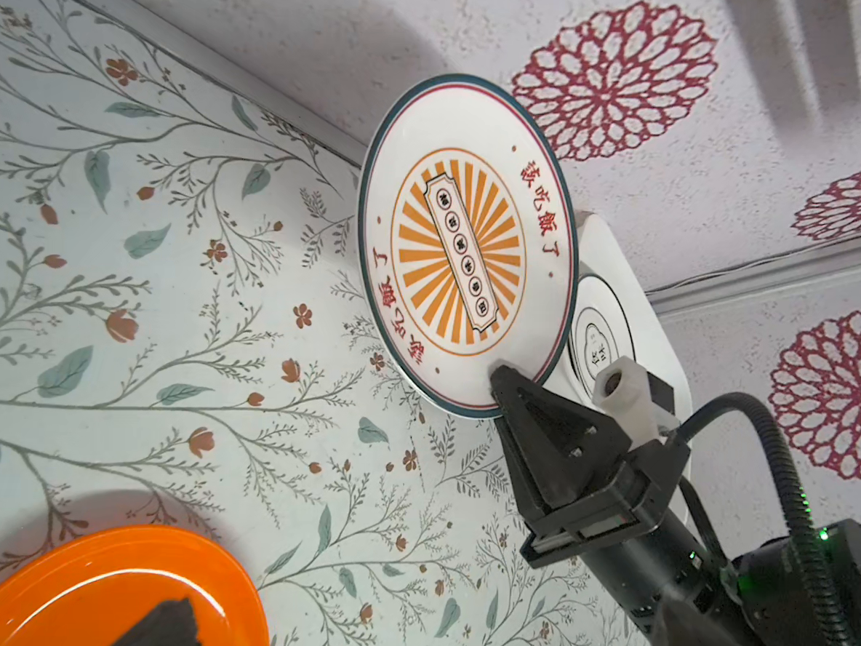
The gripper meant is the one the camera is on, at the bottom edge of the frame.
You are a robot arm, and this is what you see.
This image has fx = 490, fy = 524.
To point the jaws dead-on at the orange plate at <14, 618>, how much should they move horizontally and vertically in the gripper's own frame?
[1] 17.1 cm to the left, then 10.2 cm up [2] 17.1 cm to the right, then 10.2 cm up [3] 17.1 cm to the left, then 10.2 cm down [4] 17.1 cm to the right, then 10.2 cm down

[3]

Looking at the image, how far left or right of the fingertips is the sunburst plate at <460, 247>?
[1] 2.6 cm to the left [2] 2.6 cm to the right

[2]

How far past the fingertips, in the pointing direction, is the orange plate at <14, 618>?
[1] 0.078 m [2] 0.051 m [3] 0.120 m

[1]

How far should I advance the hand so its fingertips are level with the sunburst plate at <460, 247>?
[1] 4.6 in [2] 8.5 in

[2]

